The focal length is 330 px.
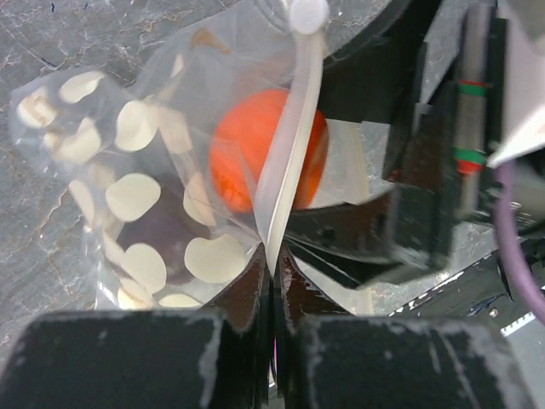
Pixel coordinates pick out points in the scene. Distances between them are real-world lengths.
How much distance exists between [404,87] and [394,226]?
0.370 ft

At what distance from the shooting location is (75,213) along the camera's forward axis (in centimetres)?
29.5

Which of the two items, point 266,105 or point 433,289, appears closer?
point 266,105

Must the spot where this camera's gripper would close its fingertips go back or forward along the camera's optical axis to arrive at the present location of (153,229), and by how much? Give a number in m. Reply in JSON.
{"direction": "forward", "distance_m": 0.074}

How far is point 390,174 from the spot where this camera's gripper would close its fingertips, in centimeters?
8.1

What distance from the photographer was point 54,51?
10.64 inches

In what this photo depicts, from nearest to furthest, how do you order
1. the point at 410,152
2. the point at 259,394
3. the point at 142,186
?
the point at 259,394, the point at 410,152, the point at 142,186

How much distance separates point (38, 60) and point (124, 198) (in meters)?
0.147

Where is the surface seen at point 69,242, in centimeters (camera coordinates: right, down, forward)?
(-18.9, 3.5, 29.8)

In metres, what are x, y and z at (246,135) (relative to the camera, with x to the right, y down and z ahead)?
(-0.016, -0.036, 0.172)

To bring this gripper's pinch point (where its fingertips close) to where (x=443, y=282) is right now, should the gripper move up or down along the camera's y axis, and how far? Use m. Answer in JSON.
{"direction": "down", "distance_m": 0.078}

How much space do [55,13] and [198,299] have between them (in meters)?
0.257

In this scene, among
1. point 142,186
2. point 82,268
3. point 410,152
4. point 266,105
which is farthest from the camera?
point 82,268

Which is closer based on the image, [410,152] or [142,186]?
[410,152]

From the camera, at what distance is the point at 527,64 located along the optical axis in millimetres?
89

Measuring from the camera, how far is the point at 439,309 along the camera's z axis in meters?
0.415

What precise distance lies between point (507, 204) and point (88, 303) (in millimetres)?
339

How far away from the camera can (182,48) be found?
28.8cm

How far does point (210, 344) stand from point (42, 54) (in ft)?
1.082

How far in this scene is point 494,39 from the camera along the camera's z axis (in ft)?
0.356

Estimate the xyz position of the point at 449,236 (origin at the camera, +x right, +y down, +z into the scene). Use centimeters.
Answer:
(4.6, 0.9, 8.8)

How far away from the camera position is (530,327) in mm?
461

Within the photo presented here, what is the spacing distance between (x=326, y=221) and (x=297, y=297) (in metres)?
0.050

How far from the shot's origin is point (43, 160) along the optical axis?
0.282 meters

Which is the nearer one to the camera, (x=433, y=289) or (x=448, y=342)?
(x=448, y=342)

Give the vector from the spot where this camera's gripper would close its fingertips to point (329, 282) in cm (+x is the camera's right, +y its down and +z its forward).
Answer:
(5.9, 6.8, 22.0)

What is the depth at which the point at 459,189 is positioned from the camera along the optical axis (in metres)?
0.095
